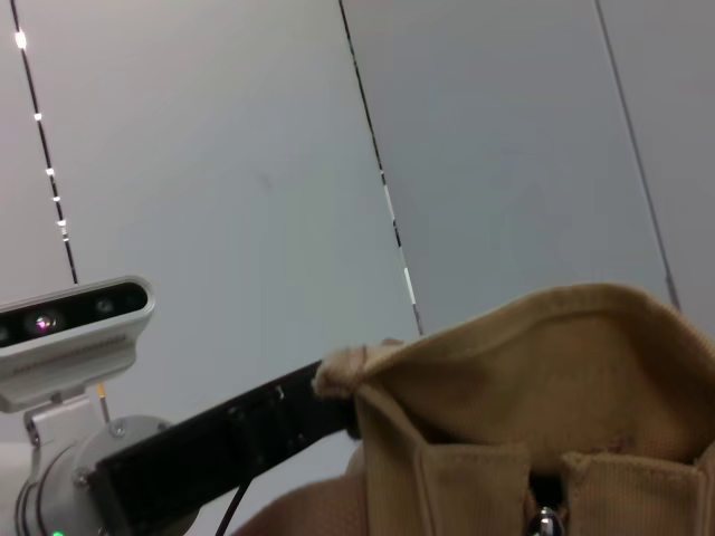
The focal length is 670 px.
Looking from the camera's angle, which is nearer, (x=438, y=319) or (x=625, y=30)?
(x=625, y=30)

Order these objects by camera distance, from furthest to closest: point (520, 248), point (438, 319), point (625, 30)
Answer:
point (438, 319) > point (520, 248) > point (625, 30)

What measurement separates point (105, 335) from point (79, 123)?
533 mm

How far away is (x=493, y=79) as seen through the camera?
697 millimetres

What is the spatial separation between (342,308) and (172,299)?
20.7 centimetres

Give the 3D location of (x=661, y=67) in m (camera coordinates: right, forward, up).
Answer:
(0.233, 0.537, 0.159)

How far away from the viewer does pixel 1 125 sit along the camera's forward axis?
2.359 feet

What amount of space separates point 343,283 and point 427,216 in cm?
13.6

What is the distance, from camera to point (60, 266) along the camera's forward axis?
0.72m

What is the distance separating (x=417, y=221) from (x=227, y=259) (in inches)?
9.37

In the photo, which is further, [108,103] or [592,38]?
[108,103]

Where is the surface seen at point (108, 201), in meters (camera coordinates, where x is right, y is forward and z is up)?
(-0.283, 0.753, 0.075)

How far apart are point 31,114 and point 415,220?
1.474ft

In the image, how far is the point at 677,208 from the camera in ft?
1.78

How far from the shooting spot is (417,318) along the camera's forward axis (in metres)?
0.88

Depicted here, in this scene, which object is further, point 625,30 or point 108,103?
point 108,103

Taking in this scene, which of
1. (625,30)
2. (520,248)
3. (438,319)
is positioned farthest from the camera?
(438,319)

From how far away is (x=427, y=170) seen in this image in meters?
0.81

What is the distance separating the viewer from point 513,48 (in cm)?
66.6

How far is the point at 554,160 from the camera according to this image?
0.64 m

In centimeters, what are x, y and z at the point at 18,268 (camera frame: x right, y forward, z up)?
(-35.7, 70.3, 0.1)

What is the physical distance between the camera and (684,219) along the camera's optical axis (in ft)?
1.77

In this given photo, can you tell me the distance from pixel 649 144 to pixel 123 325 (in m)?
0.44
